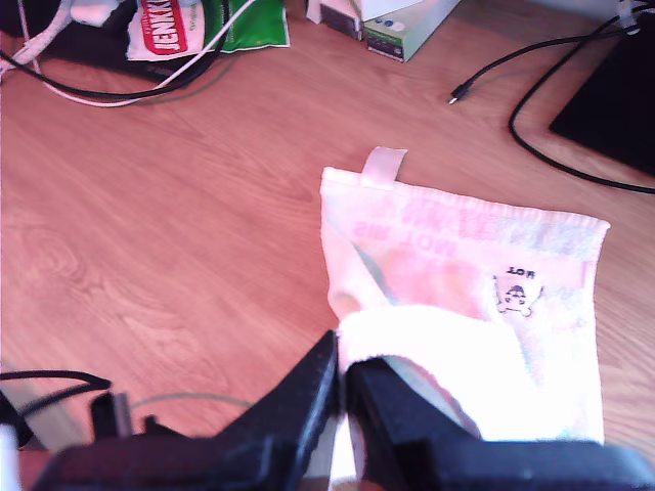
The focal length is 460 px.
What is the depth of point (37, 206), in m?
0.46
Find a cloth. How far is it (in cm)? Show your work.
Pixel: (494, 276)
Edge pixels: (329, 291), (592, 297)
Size in the image = sqrt((592 - 329)**2 + (297 - 291)**2) = 263 px
Physical size ~ 18.7 cm
Depth = focal length * physical size / size in the image = 460 * 18.7 / 263 = 32.7 cm
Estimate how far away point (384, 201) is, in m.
0.40
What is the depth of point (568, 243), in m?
0.35
